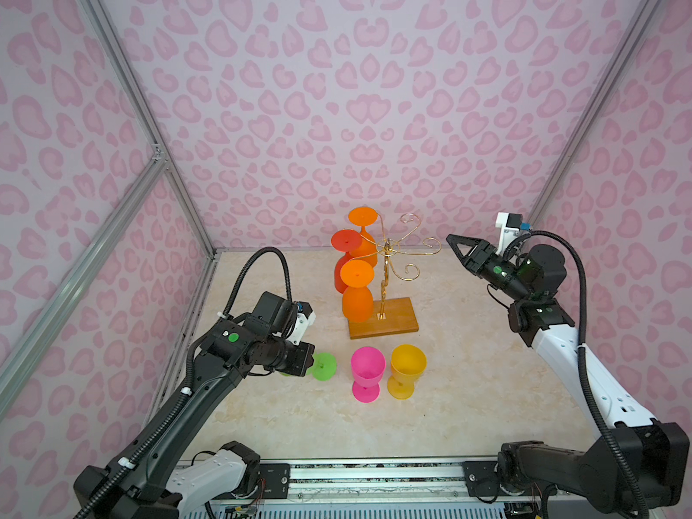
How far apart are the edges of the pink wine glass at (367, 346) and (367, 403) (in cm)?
19.4
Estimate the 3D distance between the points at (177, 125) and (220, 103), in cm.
14.3
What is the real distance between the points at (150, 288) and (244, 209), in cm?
39.3
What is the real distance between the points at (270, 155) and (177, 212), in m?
0.37
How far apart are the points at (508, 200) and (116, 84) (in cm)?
117.6
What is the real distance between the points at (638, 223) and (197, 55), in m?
1.13
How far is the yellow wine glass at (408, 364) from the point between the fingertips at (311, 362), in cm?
25.8
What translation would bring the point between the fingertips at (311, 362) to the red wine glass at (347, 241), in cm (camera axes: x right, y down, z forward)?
8.3, -27.8, 4.6
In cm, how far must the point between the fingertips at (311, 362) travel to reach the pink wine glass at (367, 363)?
16.2
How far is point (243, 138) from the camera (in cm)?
93.9
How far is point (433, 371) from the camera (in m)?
0.93
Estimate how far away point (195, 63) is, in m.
0.80
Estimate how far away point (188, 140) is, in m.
0.94
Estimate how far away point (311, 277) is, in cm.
115.5
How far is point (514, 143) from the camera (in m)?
0.95
